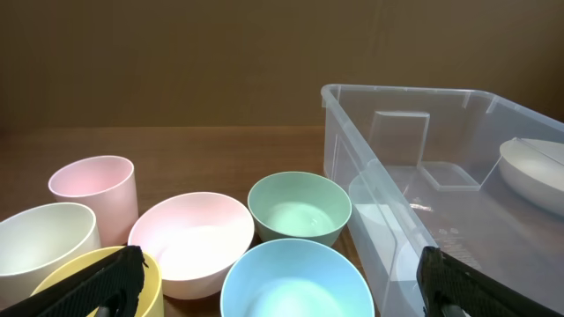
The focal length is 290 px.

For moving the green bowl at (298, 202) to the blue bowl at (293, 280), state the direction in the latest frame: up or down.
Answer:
down
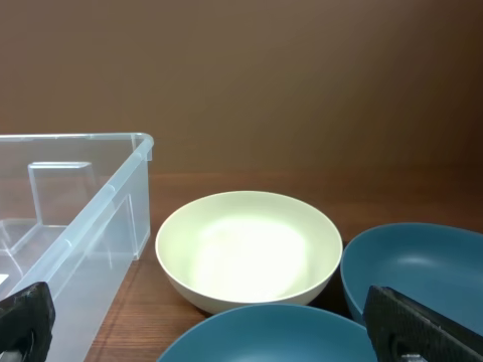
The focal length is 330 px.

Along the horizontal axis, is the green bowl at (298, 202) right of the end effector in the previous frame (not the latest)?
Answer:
yes
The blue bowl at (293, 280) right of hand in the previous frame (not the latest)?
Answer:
yes
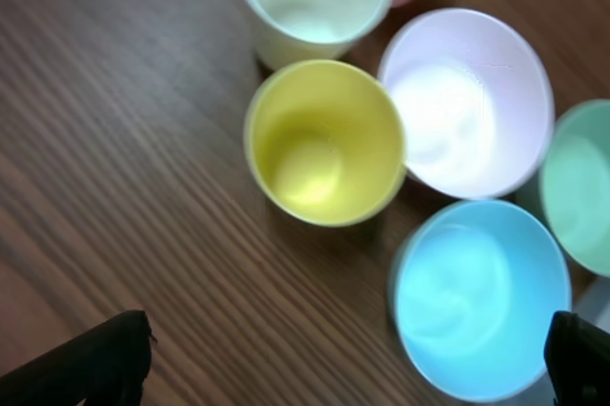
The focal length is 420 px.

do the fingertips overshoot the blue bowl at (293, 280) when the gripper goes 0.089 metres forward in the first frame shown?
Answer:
no
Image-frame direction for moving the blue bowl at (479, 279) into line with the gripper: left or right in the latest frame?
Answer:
left
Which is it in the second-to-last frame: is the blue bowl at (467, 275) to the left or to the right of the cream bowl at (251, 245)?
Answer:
right
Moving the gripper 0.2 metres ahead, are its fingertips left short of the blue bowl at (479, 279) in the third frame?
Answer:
no
